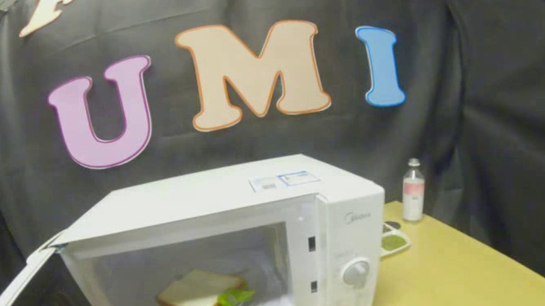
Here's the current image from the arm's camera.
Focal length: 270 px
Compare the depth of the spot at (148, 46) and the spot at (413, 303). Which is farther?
Between the spot at (148, 46) and the spot at (413, 303), the greater distance from the camera belongs to the spot at (148, 46).
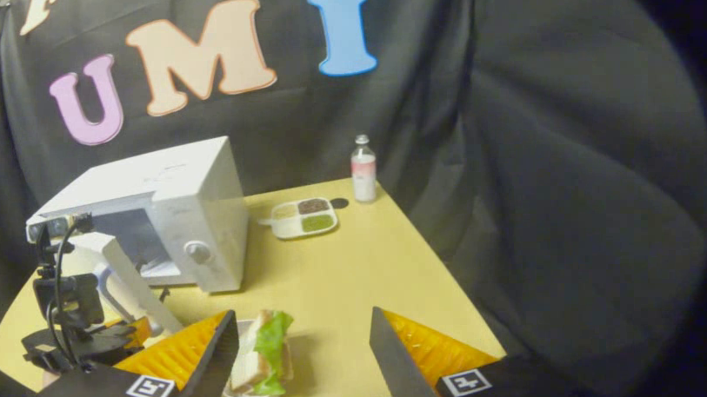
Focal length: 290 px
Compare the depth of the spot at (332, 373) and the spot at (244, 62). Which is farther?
Between the spot at (332, 373) and the spot at (244, 62), the greater distance from the camera belongs to the spot at (244, 62).
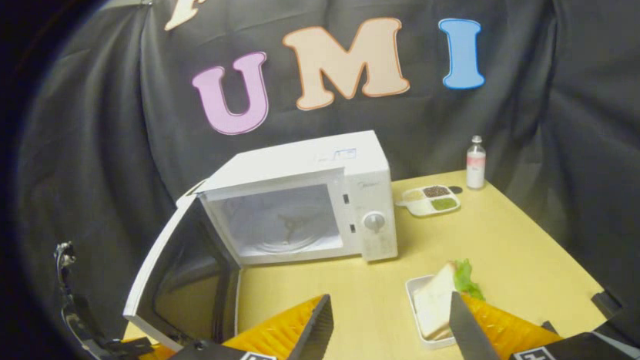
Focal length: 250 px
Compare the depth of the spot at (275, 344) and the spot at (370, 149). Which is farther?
Between the spot at (275, 344) and the spot at (370, 149), the greater distance from the camera belongs to the spot at (370, 149).
